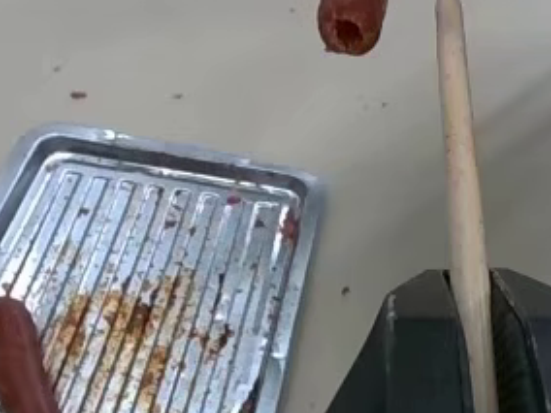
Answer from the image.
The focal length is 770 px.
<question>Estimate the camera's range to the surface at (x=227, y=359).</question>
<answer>approximately 311 mm</answer>
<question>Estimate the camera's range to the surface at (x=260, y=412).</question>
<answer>approximately 293 mm</answer>
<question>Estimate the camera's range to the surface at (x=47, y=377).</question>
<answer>approximately 297 mm</answer>
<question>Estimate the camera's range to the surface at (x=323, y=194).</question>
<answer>approximately 370 mm</answer>
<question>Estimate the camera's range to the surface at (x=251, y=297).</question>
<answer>approximately 333 mm</answer>
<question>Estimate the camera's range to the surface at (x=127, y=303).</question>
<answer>approximately 331 mm</answer>
